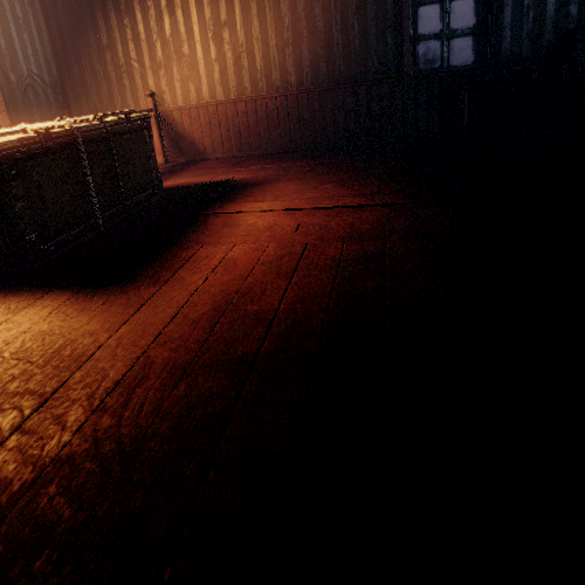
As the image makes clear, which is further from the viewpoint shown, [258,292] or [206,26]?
[206,26]

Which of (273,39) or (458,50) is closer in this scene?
(273,39)

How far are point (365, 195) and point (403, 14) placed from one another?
3.17m

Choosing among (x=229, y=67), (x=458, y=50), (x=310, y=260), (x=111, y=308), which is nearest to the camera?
(x=111, y=308)

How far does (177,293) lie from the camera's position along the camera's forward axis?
2.36 m

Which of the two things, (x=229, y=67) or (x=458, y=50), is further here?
(x=458, y=50)

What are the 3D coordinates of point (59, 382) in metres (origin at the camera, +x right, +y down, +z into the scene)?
(-0.94, 0.36, 1.72)

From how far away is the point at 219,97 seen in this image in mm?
6257

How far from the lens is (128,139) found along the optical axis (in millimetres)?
3928

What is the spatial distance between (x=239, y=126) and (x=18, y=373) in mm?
5418

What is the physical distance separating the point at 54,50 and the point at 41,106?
3.38ft

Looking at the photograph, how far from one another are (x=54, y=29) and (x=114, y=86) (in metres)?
1.34

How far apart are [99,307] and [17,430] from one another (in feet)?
2.95

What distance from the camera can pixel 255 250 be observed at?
9.36ft

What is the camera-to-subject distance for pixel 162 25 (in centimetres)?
590

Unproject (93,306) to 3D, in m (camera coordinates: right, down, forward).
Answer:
(-1.09, 0.07, 2.31)

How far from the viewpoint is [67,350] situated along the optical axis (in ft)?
6.35

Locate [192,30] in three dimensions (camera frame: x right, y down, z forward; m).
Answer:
(-1.45, -3.84, 5.87)

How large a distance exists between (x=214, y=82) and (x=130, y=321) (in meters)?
5.23

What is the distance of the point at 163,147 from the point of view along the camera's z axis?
22.0 ft

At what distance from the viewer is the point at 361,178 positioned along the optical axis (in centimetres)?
435

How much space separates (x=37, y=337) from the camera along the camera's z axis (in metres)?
2.05

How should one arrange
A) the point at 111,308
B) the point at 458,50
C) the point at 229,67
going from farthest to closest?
the point at 458,50
the point at 229,67
the point at 111,308
